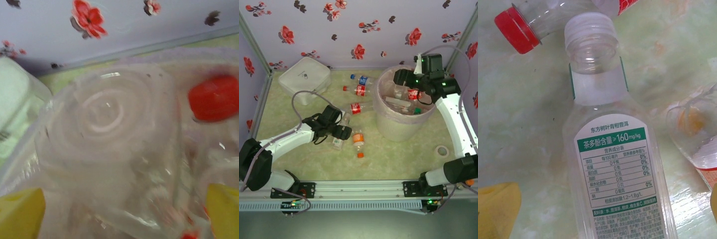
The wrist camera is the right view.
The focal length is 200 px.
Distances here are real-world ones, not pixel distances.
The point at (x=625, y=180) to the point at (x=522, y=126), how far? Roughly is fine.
4 inches
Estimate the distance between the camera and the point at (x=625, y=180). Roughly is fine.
4 inches
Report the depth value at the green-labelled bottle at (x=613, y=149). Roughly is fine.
4 inches
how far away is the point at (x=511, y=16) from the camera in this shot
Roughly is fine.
5 inches
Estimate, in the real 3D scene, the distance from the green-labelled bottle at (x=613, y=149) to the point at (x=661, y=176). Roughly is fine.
3 inches
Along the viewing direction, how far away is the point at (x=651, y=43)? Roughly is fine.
7 inches
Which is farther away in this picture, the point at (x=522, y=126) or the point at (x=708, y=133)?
the point at (x=522, y=126)
